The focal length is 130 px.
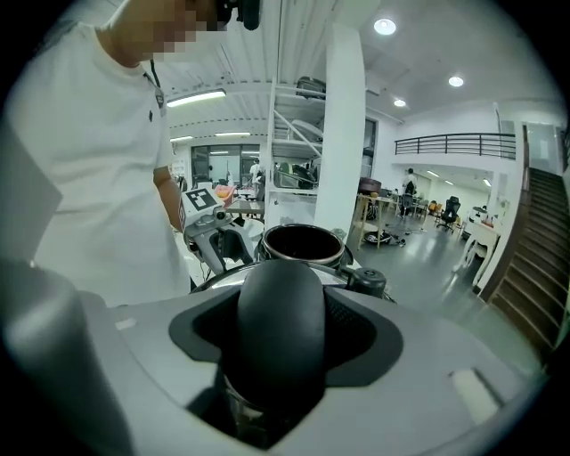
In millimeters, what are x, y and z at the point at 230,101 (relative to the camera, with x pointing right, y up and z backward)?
(-1311, 2878, -2423)

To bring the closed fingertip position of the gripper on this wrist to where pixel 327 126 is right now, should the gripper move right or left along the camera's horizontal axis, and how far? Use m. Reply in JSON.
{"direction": "right", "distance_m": 0.341}

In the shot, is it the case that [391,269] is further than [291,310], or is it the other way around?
[391,269]

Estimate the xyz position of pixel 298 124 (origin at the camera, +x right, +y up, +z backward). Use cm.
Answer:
(12.3, 91.1, -107.8)

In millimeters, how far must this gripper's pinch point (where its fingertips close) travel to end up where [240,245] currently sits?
197

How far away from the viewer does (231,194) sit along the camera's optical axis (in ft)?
10.003

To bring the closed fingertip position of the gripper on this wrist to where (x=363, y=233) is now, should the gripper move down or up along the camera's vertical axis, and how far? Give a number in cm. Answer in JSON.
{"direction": "down", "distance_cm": 12.0}

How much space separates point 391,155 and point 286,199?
771.5 centimetres

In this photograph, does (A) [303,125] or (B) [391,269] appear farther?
(B) [391,269]

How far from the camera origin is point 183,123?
10.631ft

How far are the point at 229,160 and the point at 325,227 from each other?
5.879 m

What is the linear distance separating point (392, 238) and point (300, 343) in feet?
8.135

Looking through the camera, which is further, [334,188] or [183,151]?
[183,151]

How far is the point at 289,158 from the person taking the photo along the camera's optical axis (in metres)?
2.081

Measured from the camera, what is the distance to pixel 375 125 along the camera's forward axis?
5283mm

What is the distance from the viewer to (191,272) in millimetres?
1464

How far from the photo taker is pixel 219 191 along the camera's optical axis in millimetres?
3214

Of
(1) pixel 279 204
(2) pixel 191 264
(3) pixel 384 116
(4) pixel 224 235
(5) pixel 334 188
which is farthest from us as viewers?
(3) pixel 384 116

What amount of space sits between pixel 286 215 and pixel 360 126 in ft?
3.311

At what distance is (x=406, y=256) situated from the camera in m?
1.589

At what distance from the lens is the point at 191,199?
23.5 centimetres

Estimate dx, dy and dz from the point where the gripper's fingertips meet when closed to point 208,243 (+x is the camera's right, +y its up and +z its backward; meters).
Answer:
(-0.132, 0.016, -0.117)

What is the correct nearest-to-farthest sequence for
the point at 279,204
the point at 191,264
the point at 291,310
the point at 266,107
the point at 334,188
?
the point at 291,310, the point at 334,188, the point at 279,204, the point at 191,264, the point at 266,107

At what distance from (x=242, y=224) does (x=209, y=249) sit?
0.987 meters

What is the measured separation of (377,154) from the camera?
564.1 centimetres

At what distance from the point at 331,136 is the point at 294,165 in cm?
43.7

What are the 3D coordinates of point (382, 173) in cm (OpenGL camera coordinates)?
(507.6, 260.4, -592.6)
